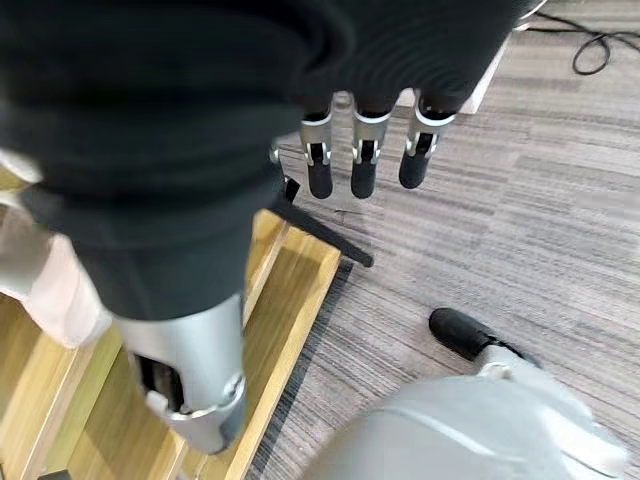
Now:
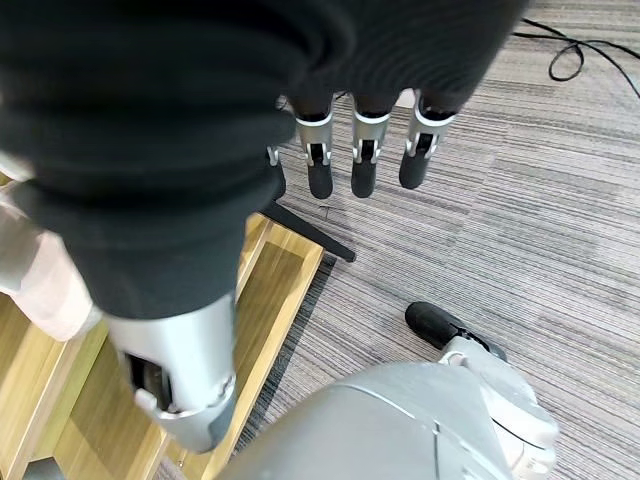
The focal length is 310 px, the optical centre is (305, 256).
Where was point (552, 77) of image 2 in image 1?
[577, 71]
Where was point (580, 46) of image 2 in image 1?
[605, 38]
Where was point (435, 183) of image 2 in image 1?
[457, 184]
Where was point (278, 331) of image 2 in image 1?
[295, 339]
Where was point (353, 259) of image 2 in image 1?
[371, 264]
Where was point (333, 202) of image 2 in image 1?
[348, 206]
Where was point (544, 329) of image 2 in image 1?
[583, 336]
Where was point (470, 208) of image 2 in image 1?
[495, 209]
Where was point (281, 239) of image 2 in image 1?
[297, 243]
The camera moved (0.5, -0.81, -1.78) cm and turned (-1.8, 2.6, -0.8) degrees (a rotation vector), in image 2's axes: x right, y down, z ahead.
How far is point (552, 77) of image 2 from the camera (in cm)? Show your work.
In image 1: (577, 71)
Lens distortion: small
With the camera's turn undone = (577, 71) rotated by (1.8, -2.6, 0.8) degrees = (560, 69)
Shift in x = 560 - 552 = 8 px, too small to triangulate
Depth ≈ 56.8 cm
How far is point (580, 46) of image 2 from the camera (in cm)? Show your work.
In image 1: (605, 38)
Lens distortion: too large to triangulate
Depth ≈ 55.6 cm
